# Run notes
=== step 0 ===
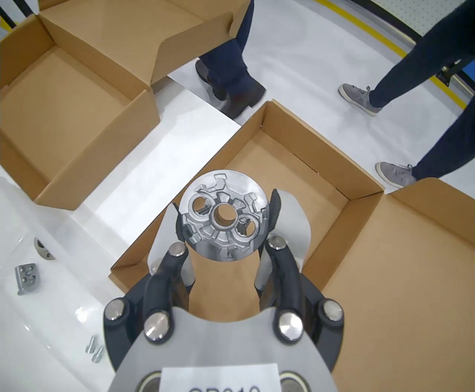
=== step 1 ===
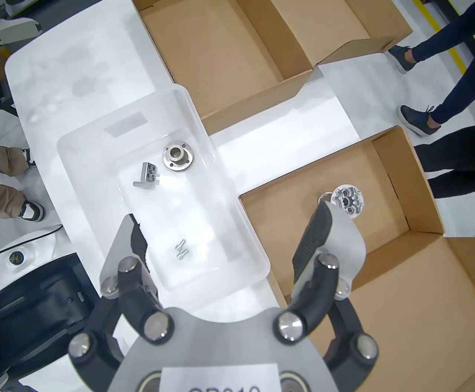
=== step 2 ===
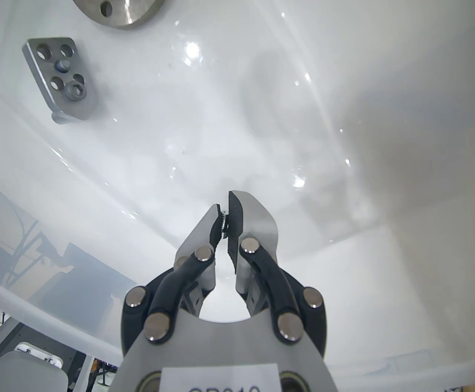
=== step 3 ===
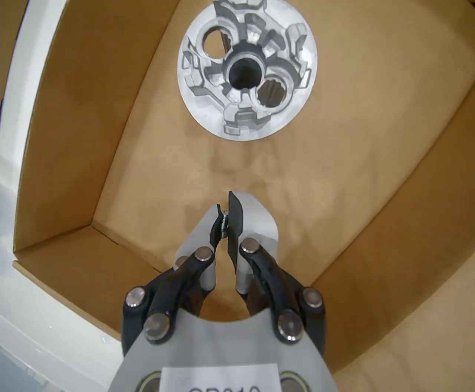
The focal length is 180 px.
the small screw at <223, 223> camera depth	0.115 m
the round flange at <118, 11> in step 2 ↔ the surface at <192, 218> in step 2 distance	0.151 m
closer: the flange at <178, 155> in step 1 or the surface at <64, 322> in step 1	the flange at <178, 155> in step 1
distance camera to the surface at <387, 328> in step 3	0.089 m
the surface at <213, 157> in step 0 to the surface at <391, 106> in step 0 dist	1.512 m
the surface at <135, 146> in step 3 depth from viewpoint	0.144 m
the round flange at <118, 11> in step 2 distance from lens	0.081 m
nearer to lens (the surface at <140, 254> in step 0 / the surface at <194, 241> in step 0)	the surface at <194, 241> in step 0
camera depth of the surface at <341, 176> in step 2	0.131 m
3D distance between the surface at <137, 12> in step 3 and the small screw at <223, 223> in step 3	0.135 m
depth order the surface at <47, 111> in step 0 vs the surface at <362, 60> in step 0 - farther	the surface at <362, 60> in step 0
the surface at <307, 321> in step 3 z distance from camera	0.061 m
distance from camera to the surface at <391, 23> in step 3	0.105 m
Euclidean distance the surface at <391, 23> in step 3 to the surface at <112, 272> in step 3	0.282 m
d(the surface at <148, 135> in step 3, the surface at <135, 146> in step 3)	0.014 m
